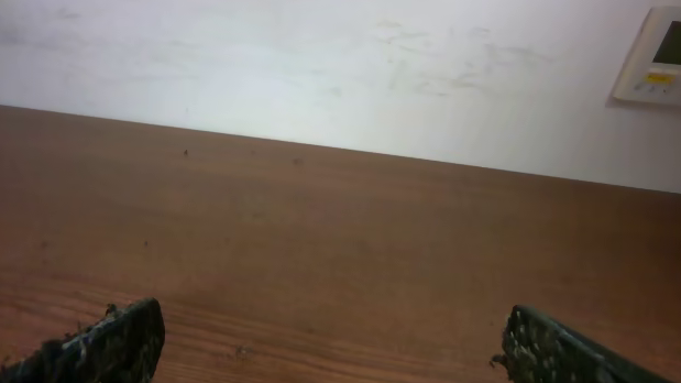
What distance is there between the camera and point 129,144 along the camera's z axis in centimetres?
57.0

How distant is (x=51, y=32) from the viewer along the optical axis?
59.6cm

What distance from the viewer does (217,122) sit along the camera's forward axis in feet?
2.097

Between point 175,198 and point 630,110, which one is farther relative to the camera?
point 630,110

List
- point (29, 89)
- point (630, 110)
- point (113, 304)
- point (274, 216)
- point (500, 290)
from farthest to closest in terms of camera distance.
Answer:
point (29, 89), point (630, 110), point (274, 216), point (500, 290), point (113, 304)

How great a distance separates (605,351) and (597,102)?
0.598 meters

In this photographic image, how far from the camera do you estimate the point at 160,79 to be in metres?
0.613

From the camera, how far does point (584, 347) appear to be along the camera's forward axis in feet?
0.226

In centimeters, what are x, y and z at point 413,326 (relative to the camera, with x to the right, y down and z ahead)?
(6.2, 11.6, 30.7)

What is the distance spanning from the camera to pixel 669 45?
1.550ft

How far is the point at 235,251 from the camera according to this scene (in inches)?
14.60

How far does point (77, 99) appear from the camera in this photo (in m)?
0.651

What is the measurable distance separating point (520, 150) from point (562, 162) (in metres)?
0.071

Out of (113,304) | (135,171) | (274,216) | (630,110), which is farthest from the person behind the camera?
(630,110)

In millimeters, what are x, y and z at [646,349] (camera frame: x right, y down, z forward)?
(263, 136, 307)

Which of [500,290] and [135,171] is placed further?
[135,171]

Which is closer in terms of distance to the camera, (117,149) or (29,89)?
(117,149)

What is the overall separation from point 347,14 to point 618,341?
50.6cm

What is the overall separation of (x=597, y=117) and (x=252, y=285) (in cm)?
55.9

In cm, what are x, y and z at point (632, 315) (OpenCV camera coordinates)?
(27.8, 11.8, 34.0)

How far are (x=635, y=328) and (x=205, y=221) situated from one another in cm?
44.3

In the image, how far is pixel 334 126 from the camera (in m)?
0.614

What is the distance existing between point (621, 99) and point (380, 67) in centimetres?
35.7
